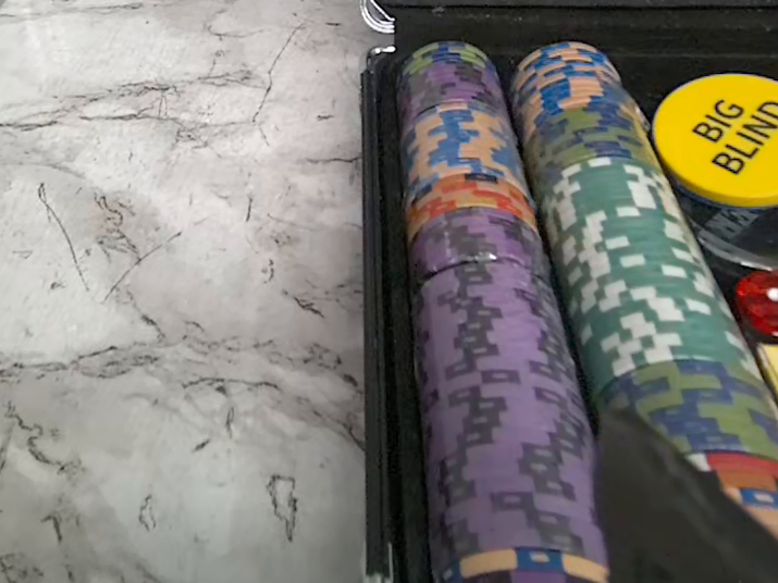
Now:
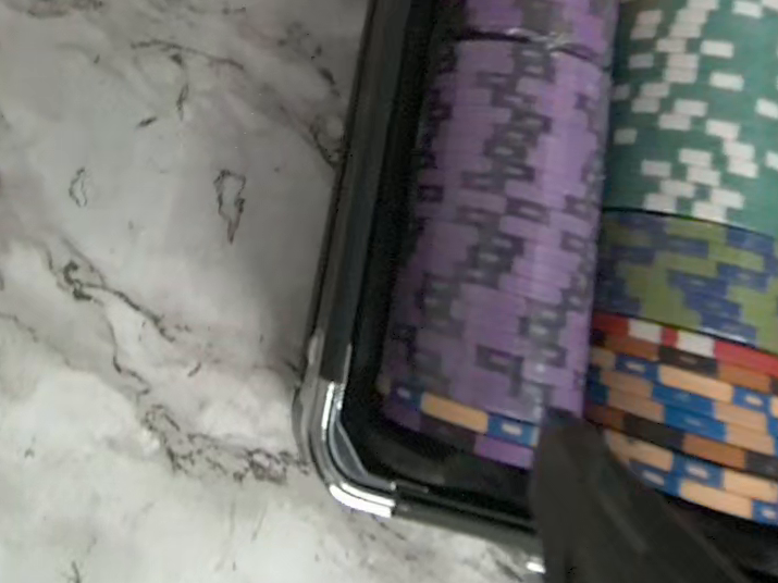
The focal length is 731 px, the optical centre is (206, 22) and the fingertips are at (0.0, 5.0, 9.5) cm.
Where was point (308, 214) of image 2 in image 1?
[354, 501]
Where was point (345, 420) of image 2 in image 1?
out of view
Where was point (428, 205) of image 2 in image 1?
[430, 411]
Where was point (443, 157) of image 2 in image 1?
[431, 368]
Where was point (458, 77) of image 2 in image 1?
[427, 309]
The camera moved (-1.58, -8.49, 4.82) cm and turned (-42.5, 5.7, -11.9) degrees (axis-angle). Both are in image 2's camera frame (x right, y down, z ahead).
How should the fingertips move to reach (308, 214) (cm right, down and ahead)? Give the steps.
In image 1: (354, 501)
Lens distortion: small
Corrected for the turn = (354, 501) rotated by (42.5, -5.7, 11.9) degrees = (227, -86)
Shift in y = -86 - 214 = -300 px
Pixels from centre = -86 - 22 = -108 px
Depth = (focal length * move down - pixels from centre * move ahead) / shift = (731 * (-8.49) - (-108) * 4.82) / (-300) = (-6206.19 - (-520.56)) / (-300) = -5685.63 / (-300) = 19.0 cm
Right of the camera: about 2.6 cm
Down from the camera: about 4.7 cm
Offset = (right, down, depth) - fingertips = (2.6, 4.7, 19.0) - (0.0, 5.0, 9.5) = (2.6, -0.3, 9.5) cm
Between the fingers? no
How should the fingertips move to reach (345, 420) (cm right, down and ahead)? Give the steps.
In image 1: out of view, so can't triangulate
Depth: about 14.4 cm
Right of the camera: about 2.7 cm
Down from the camera: about 7.3 cm
Offset = (right, down, depth) - fingertips = (2.7, 7.3, 14.4) - (0.0, 5.0, 9.5) = (2.7, 2.3, 4.9) cm
Between the fingers? no
